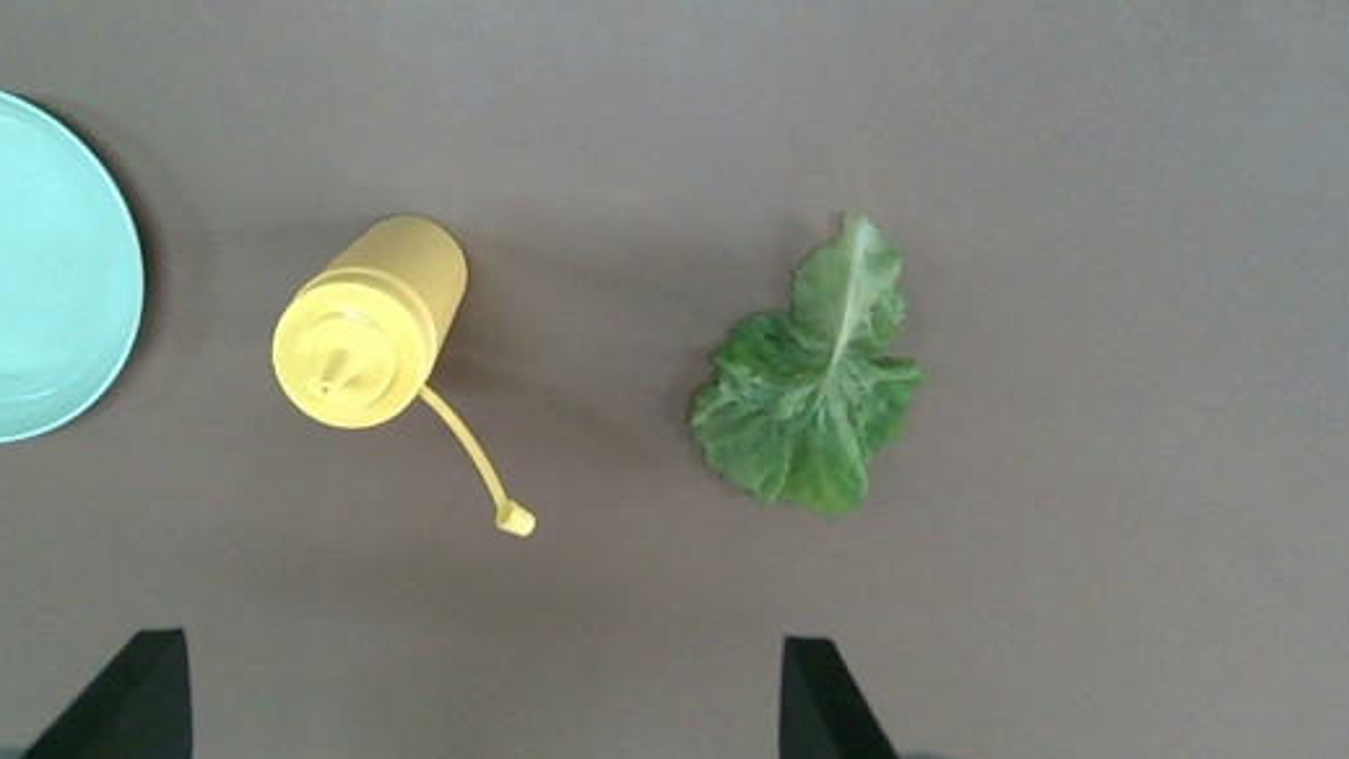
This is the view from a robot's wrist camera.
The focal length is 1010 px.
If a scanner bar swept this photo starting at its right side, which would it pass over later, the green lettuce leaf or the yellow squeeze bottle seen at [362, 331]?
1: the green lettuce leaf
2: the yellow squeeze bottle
2

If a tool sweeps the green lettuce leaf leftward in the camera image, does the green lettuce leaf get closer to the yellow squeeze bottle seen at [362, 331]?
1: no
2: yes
2

